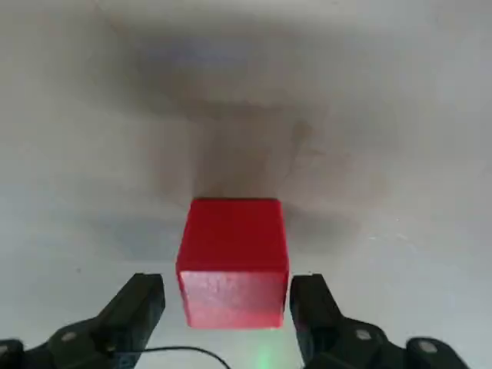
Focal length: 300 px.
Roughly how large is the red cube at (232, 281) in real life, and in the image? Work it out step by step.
Physical size ≈ 6.5 cm
Edge pixels: (232, 199), (232, 327)
Size in the image = 327 - 199 = 128 px
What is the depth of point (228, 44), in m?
0.12
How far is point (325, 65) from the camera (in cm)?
12.5
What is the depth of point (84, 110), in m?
0.14
